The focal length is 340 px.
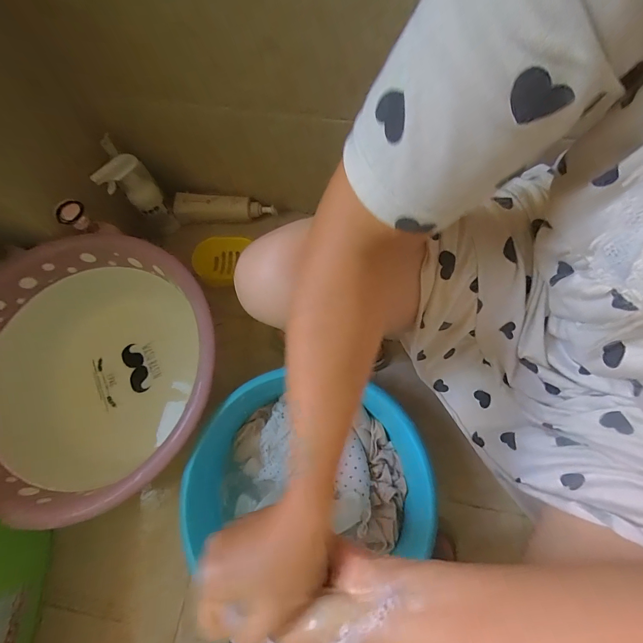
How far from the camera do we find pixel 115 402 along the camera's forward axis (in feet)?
2.51

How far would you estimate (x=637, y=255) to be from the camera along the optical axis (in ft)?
0.64

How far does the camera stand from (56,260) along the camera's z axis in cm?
68.9

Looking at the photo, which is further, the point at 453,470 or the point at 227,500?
the point at 453,470

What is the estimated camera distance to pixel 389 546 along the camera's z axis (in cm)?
56.7

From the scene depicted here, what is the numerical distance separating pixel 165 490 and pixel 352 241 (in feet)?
2.33

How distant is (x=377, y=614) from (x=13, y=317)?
84.4 cm

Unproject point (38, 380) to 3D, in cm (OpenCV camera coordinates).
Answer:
(-60.5, 12.5, 72.5)

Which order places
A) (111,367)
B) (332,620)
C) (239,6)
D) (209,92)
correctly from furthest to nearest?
(111,367)
(209,92)
(239,6)
(332,620)

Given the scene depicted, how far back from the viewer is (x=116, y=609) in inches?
25.62

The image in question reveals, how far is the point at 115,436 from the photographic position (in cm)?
75.7

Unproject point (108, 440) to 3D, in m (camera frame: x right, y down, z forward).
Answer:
(-0.471, 0.263, 0.750)

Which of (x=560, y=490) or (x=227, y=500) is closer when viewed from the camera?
(x=560, y=490)

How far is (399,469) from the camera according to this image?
62.4cm

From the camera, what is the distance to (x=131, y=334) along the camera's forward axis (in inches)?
31.63

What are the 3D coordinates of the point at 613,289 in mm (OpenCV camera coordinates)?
(192, -21, 223)

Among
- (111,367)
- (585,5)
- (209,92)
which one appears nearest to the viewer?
(585,5)

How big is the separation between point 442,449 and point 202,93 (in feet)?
2.74

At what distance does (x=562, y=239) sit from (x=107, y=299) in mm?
844

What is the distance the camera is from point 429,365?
1.468 ft

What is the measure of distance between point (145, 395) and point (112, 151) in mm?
552

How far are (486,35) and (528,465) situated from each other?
1.275 feet

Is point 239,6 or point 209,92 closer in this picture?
point 239,6
